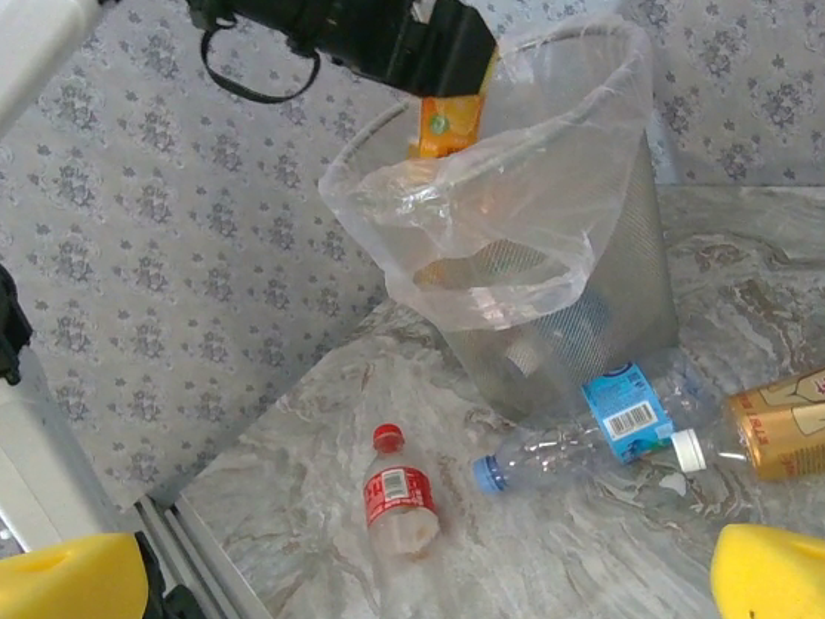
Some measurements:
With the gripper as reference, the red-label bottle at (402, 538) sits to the left.
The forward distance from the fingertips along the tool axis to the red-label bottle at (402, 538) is 31.0 cm.
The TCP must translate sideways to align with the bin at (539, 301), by 8.5 cm to the right.
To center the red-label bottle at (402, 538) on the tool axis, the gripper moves 1.8 cm to the left and 29.9 cm down.
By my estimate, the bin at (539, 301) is 41.9 cm from the camera.
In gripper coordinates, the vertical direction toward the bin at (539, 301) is down.
